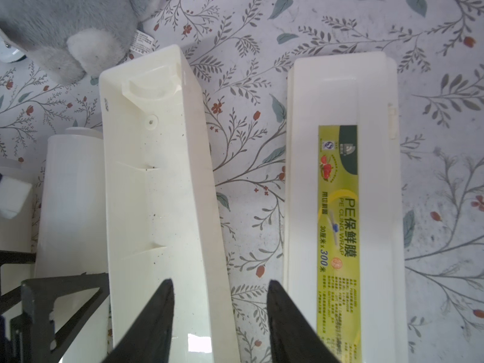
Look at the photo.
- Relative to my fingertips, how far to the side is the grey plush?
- 17.1 cm to the left
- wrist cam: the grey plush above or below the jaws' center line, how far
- 12.1 cm up
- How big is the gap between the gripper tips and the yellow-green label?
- Roughly 11.3 cm
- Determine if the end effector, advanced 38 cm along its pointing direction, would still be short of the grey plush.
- No
